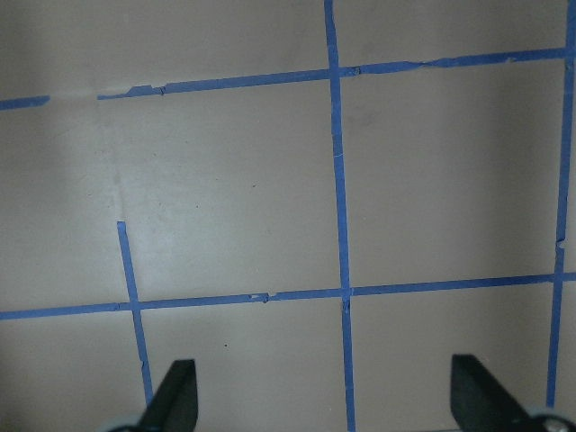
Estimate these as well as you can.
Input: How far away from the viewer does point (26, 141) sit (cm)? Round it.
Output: 46 centimetres or so.
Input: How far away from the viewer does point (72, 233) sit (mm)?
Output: Approximately 476 millimetres.
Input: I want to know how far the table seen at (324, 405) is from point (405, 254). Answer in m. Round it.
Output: Roughly 0.21 metres.
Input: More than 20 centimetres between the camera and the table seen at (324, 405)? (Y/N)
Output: Y
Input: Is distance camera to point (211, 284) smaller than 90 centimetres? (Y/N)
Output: Y
